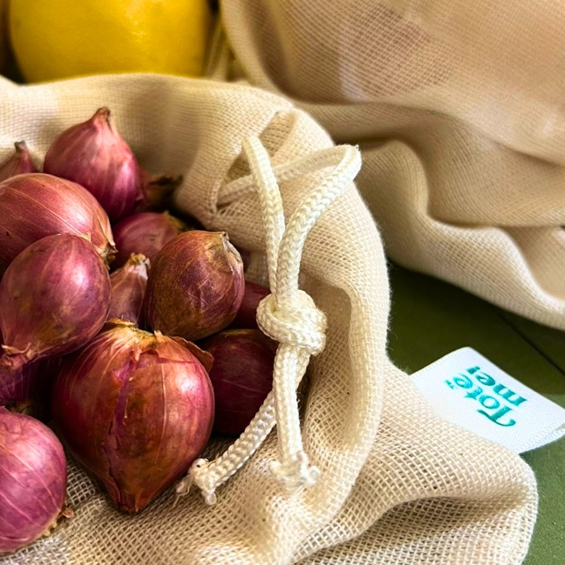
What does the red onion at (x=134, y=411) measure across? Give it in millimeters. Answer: 35 mm
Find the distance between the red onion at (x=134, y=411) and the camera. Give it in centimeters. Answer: 22.4 cm
